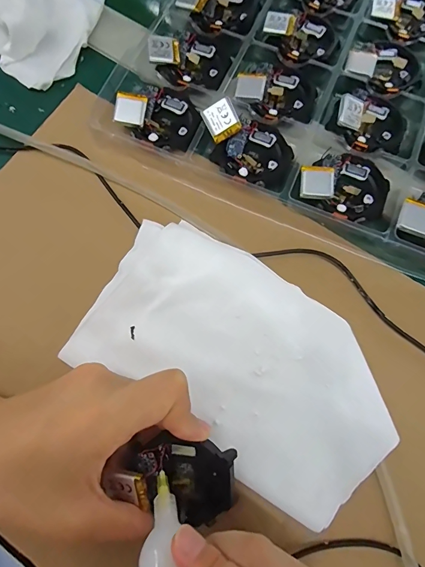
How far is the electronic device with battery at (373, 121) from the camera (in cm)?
25.2
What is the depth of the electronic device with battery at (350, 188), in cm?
24.2
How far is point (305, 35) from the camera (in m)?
0.27
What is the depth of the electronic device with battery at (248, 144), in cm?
24.4
